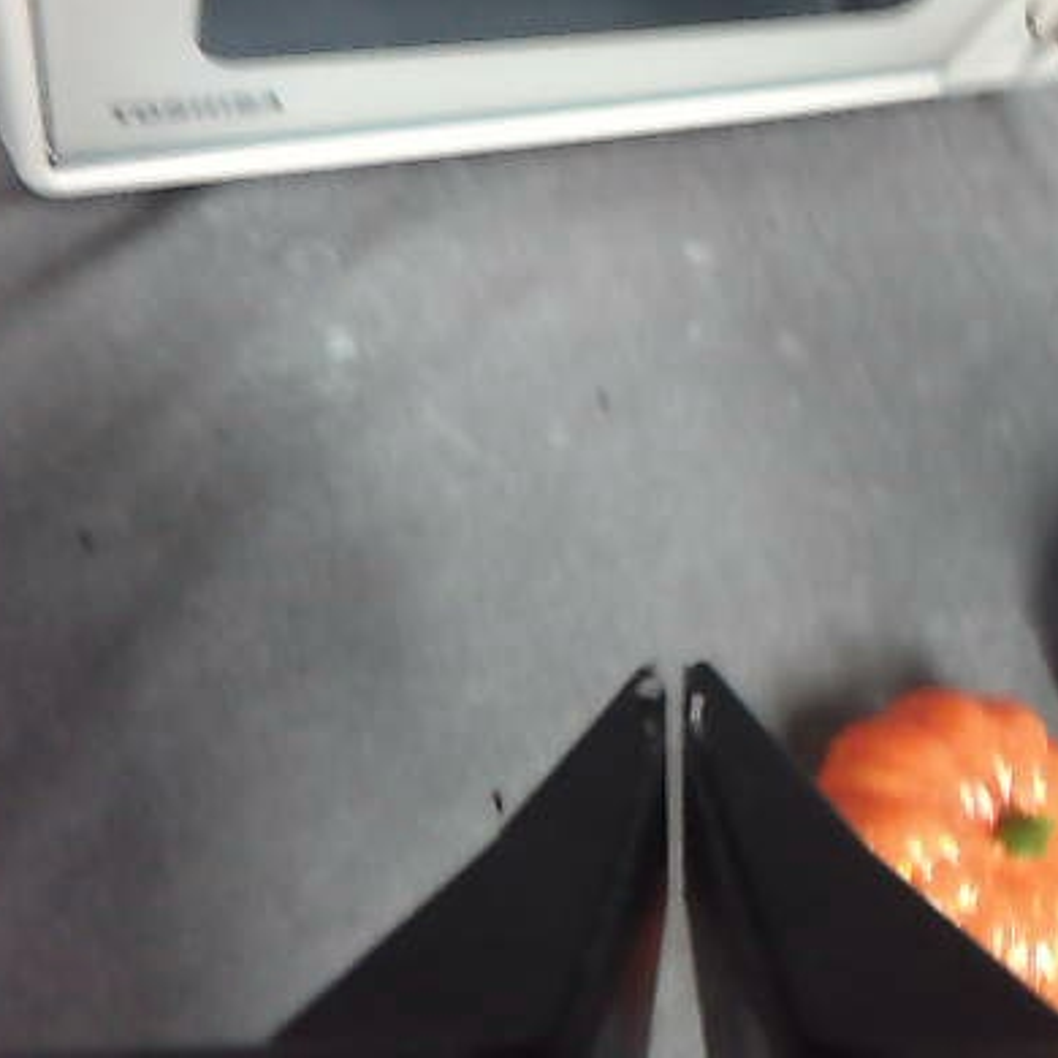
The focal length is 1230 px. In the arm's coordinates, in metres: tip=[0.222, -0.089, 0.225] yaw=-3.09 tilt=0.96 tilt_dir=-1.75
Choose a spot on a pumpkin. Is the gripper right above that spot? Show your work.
Pumpkin: pixel (956, 785)
Spot straight below the gripper: (424, 990)
Offset right in the image ≈ 0.118 m
Offset up in the image ≈ 0.043 m
Image right, in the arm's axes = (cos(yaw), sin(yaw)) = (cos(-3.09), sin(-3.09)) = (-0.999, -0.052)
Image up, in the arm's axes = (-sin(yaw), cos(yaw)) = (0.052, -0.999)
Move = offset right · image right + offset up · image up = 0.118 · (-0.999, -0.052) + 0.043 · (0.052, -0.999) = (-0.116, -0.049) m
Goal = tip + move = (0.222, -0.089) + (-0.116, -0.049) = (0.106, -0.138) m
Length of the move = √((-0.116)² + (-0.049)²) = 0.126 m
Lined up (within 0.02 m)? 0.126 ≥ 0.02, so no
